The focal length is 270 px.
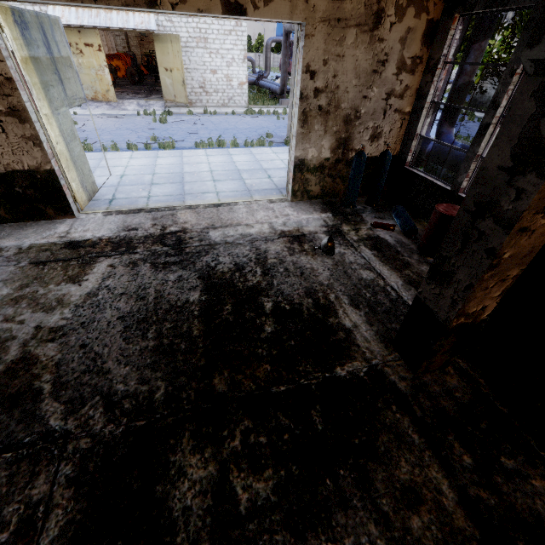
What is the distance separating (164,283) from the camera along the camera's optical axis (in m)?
4.98

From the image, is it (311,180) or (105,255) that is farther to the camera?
(311,180)

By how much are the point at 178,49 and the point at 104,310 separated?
20731 millimetres

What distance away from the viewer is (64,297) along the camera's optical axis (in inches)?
181

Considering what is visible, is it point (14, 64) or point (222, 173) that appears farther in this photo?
point (222, 173)

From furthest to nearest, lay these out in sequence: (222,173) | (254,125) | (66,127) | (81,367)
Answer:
(254,125)
(222,173)
(66,127)
(81,367)

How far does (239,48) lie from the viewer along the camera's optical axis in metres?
20.2

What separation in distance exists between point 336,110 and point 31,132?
6.70m

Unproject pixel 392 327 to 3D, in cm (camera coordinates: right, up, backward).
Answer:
(192, -88, -438)

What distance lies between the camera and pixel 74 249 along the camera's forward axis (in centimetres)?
569

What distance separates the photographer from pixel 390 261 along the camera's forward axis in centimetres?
581

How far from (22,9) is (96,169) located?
487 cm

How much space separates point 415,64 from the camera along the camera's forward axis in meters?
6.61

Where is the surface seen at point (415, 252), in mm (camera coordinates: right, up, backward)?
(3229, 450, -6133)

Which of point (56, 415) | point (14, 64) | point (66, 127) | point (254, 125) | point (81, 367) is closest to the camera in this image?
point (56, 415)

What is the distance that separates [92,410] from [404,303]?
4864 mm

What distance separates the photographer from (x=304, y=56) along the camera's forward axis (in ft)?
19.5

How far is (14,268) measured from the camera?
203 inches

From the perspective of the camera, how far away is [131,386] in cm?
345

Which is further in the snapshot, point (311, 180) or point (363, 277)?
point (311, 180)

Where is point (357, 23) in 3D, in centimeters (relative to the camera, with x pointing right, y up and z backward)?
(181, 531, -581)

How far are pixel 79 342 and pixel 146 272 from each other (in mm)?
1668

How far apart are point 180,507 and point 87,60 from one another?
991 inches
